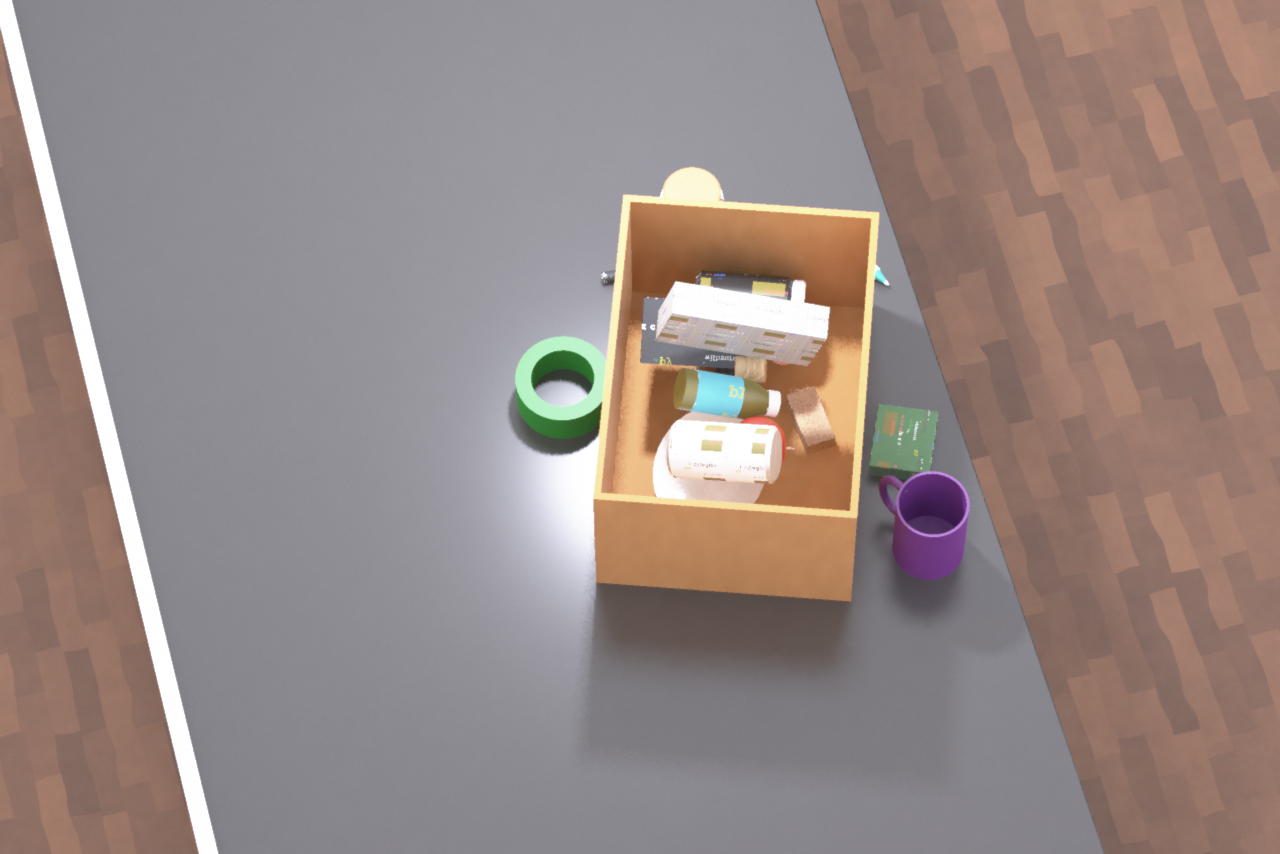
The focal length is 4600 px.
(1) Does the box near x=810, y=420 sit beyond the 10 feet mark from the camera?
Solution: Yep
(2) I need to know if the cylinder near x=751, y=368 is closer than 9.1 feet to the camera.
Solution: Nope
(3) If I'm looking through this camera, how far away is the can near x=724, y=452 in feet?
Solution: 17.2 feet
(4) How far back from the bottle near x=723, y=395 is the surface at x=1008, y=531 along the optical axis in feet?
Solution: 2.9 feet
(5) Depth estimate for the surface at x=539, y=347, please. I need it in feet.
Solution: 18.0 feet
